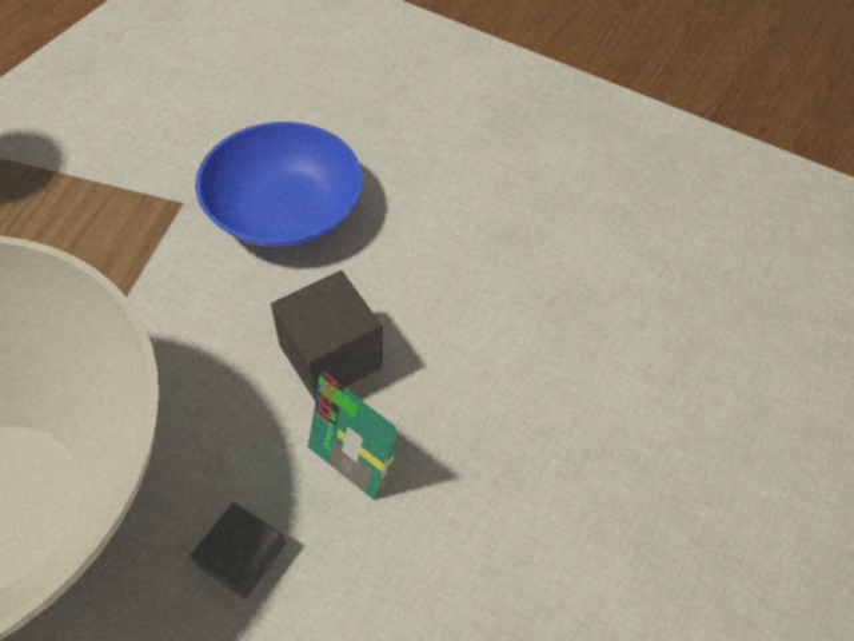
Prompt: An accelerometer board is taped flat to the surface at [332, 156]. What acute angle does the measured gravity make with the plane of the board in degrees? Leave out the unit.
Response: 35

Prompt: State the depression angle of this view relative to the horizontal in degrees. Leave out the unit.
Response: 56

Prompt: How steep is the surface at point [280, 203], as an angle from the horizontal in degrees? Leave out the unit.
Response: 0

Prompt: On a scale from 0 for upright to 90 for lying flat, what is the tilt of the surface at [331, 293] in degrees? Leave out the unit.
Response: 90

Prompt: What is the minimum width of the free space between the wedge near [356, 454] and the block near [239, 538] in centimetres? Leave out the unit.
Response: 4.5

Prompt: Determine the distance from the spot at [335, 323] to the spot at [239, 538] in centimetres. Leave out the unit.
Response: 11.7

